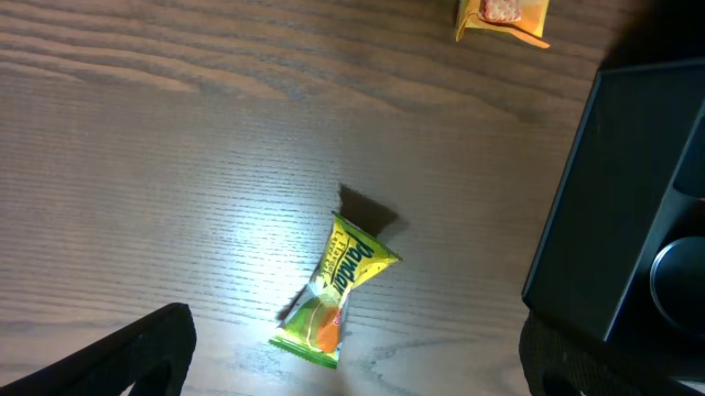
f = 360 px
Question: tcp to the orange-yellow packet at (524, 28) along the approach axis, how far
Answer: 165mm forward.

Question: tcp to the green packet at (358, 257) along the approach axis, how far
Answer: 125mm forward.

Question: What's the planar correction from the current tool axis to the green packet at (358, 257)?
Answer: 3mm right, then 67mm down.

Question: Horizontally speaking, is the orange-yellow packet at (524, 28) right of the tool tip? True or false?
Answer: True.

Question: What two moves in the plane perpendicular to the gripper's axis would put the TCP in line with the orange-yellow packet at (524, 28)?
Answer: 102mm right, then 71mm up.

